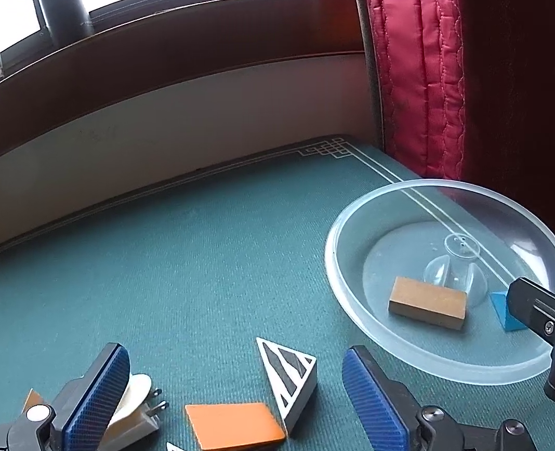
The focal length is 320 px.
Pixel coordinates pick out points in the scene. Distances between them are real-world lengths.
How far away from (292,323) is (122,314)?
15.7 cm

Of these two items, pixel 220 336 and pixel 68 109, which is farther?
pixel 68 109

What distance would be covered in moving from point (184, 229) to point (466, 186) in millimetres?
322

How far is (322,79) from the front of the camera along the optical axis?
49.0 cm

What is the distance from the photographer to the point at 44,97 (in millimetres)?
357

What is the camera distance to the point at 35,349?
0.749 feet

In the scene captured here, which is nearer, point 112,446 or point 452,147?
point 112,446

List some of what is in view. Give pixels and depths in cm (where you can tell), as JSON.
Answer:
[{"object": "white plug adapter", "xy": [132, 415], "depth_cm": 15.0}, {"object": "green mat", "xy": [156, 273], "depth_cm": 30.5}, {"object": "clear plastic bowl", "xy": [343, 283]}, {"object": "blue cube", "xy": [502, 312], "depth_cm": 19.6}, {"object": "orange block", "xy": [234, 426], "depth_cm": 14.7}, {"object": "wooden block", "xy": [428, 302], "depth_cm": 21.1}]

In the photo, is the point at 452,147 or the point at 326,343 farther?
the point at 452,147

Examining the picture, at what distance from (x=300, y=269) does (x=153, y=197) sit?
0.930 feet

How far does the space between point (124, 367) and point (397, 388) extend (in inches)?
3.71

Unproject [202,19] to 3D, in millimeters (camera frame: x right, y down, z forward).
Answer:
(-95, -301, 383)

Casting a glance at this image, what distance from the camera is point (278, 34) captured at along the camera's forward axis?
0.43m

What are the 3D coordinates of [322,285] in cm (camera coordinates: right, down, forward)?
(3.8, 5.0, 26.3)

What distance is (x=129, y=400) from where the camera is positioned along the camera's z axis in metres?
0.15

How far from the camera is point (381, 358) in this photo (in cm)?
19.8

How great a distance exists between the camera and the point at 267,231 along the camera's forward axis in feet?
1.11

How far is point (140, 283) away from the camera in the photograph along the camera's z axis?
295mm
